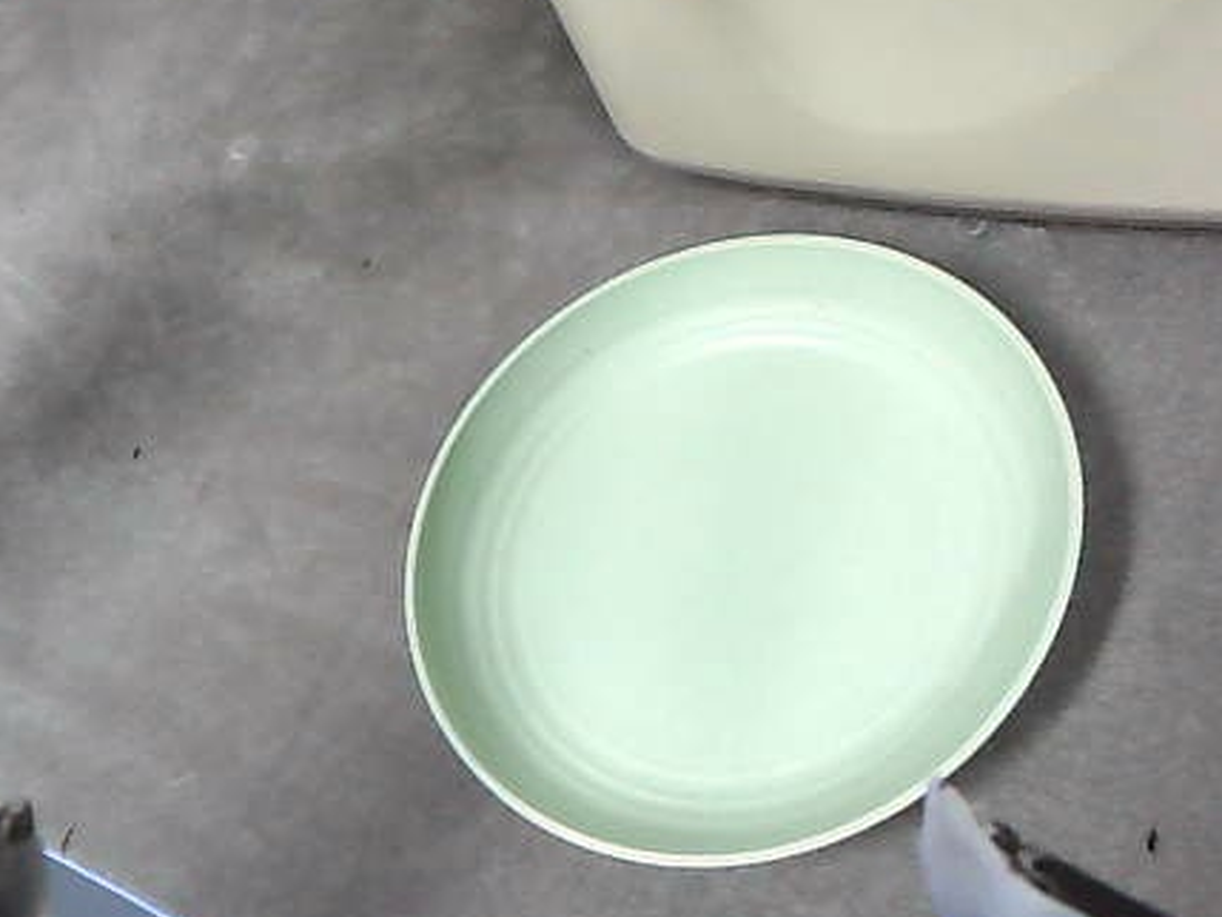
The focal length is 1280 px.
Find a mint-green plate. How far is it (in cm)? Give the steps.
Pixel: (750, 522)
Edge pixels: (431, 707), (1055, 395)
Size in the image = sqrt((1055 - 431)**2 + (707 - 395)**2) = 698 px
Physical size ~ 19.5 cm
Depth = focal length * physical size / size in the image = 1280 * 19.5 / 698 = 35.8 cm
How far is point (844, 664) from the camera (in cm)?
35.9
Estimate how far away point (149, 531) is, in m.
0.499
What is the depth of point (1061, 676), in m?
0.340
